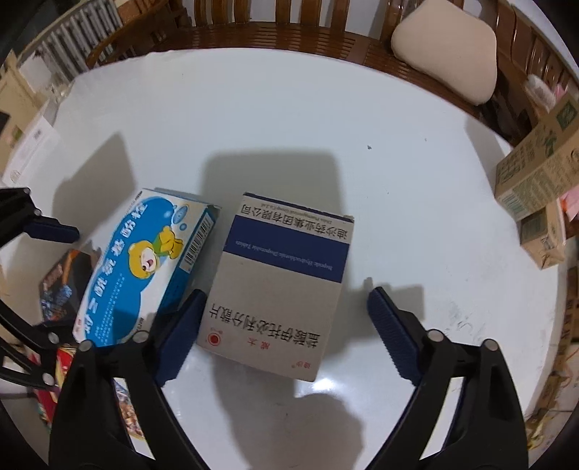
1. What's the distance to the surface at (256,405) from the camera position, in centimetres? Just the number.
9.9
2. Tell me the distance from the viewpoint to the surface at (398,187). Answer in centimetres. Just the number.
14.0
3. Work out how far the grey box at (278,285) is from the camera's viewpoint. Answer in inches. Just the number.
4.0
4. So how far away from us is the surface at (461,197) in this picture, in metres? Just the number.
0.138
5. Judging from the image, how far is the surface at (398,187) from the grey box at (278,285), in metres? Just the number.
0.106
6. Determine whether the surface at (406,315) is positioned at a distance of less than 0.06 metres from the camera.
nope
